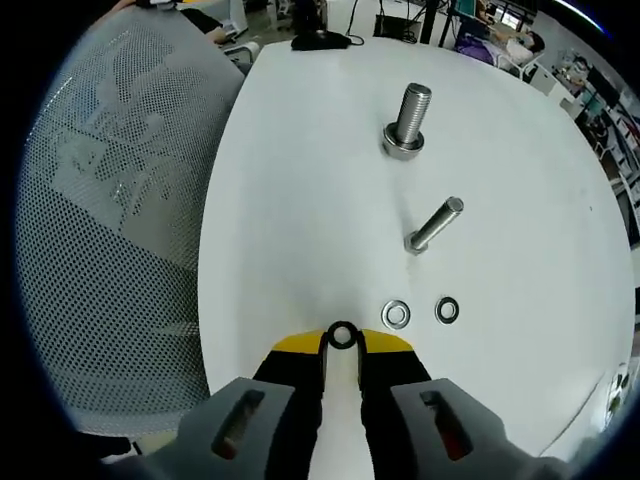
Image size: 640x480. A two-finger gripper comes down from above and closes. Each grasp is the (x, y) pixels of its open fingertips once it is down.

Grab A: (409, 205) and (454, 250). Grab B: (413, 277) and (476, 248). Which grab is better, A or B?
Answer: A

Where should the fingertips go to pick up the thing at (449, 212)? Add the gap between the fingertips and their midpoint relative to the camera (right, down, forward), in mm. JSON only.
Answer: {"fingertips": [[407, 226], [455, 230]], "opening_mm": 32, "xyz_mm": [58, -6, 114]}

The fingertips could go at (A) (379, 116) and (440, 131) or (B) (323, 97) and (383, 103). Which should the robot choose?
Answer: A

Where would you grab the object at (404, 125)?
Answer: [[372, 110], [446, 130]]

